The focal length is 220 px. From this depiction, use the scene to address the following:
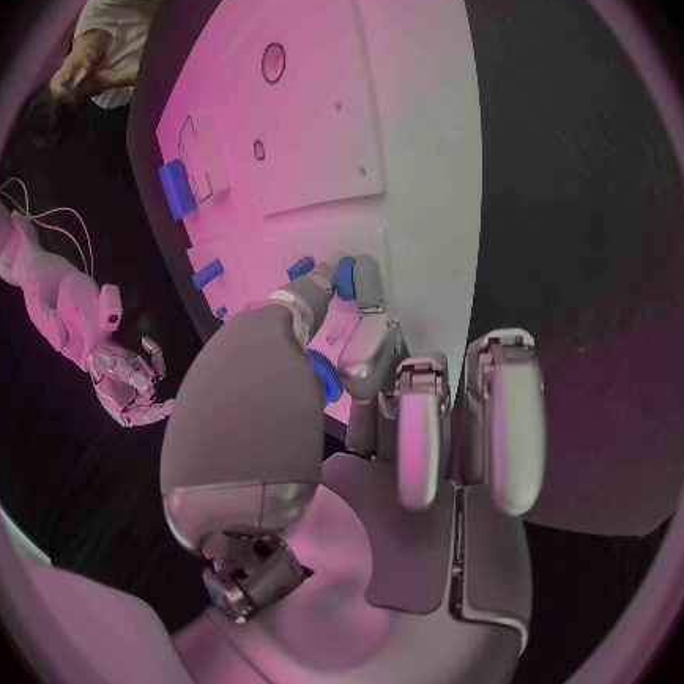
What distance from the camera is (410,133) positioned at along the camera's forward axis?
81 mm

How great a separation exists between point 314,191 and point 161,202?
37.8 centimetres

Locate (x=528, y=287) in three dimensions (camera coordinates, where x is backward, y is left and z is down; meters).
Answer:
(-0.089, -0.103, -0.023)

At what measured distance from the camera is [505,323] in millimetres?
107

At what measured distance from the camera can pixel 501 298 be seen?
0.333ft

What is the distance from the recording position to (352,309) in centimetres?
15.6

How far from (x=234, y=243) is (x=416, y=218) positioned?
0.616 feet

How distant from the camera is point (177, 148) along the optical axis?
17.5 cm

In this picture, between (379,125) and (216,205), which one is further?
(216,205)

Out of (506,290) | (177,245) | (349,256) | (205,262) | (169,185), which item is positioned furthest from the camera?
(177,245)

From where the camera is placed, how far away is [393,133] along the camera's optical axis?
3.34 inches

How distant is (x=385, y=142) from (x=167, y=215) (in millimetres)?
406

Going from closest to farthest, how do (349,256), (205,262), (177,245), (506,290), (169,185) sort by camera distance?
(506,290)
(349,256)
(169,185)
(205,262)
(177,245)

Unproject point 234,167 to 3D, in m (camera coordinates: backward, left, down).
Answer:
(-0.147, 0.094, -0.120)

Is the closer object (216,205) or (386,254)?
(386,254)

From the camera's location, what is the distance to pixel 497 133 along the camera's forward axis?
2.45 inches

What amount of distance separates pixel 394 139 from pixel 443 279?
67mm

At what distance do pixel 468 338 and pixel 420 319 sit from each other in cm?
3.4

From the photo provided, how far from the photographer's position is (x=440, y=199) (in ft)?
0.300

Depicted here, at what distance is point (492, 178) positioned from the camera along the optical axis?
0.244ft

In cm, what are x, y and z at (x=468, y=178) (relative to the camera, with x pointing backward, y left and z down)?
(-7.9, -6.0, -6.1)

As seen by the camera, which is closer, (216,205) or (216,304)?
(216,205)

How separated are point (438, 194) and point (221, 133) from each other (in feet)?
0.590
